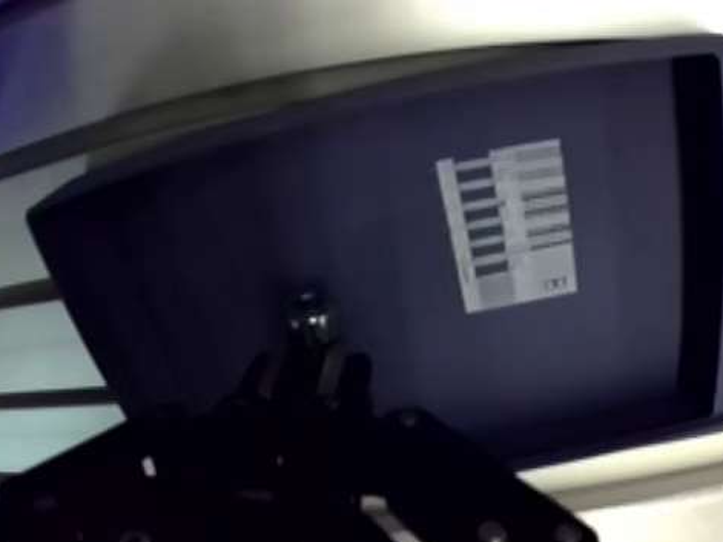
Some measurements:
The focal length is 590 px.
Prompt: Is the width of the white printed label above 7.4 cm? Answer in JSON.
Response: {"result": false}

